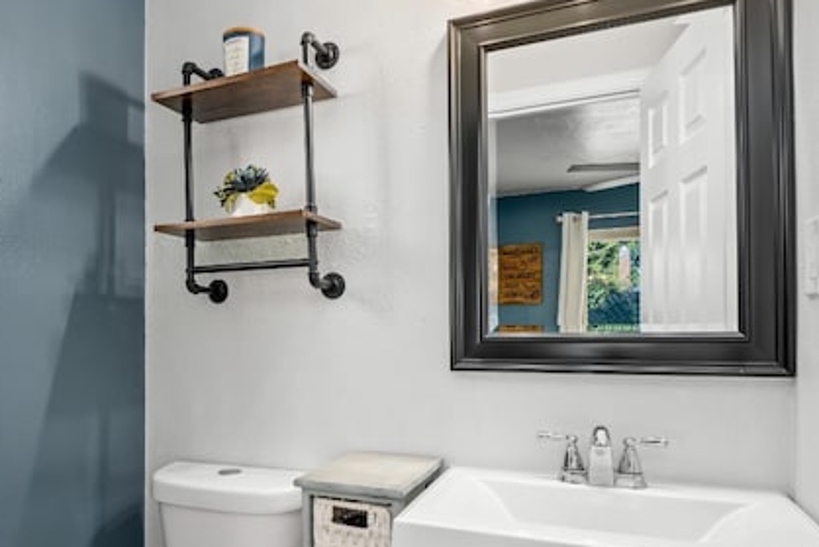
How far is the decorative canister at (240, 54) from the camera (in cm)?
157.4
